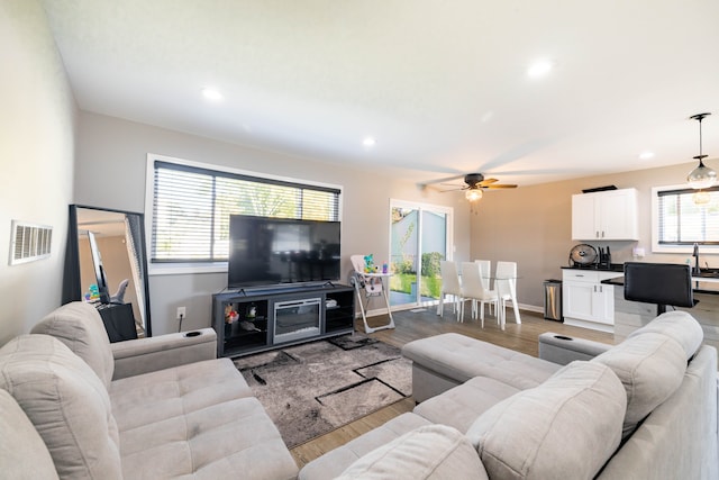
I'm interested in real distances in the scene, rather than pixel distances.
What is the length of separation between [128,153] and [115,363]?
2.25m

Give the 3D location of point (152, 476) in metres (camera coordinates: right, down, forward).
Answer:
(-0.70, 0.80, 1.03)

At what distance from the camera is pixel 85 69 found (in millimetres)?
2182

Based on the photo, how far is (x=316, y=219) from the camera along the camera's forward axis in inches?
173

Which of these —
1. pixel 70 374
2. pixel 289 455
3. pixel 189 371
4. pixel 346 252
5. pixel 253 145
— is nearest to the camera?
pixel 70 374

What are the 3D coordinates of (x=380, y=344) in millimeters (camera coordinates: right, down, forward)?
(254, 1276, 3701)

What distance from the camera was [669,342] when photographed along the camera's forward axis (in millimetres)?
1148

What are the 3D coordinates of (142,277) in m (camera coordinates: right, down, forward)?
(-2.16, 0.37, 3.02)

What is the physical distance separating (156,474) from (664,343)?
6.15ft

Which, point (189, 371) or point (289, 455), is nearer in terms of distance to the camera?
point (289, 455)

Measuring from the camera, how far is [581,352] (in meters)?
1.98

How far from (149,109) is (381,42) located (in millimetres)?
2296

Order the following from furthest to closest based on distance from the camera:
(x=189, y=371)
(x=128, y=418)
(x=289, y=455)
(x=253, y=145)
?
(x=253, y=145) → (x=189, y=371) → (x=128, y=418) → (x=289, y=455)

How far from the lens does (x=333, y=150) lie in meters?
3.91

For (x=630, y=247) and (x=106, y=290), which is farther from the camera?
(x=630, y=247)

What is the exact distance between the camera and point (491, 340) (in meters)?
3.97

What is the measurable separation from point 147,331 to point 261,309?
110 cm

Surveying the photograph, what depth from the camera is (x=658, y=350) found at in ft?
3.49

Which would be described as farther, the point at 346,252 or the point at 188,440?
the point at 346,252

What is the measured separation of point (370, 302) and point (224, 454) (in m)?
4.02

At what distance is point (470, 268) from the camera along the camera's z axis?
480 cm

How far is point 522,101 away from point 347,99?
148 centimetres

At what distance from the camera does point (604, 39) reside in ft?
5.87
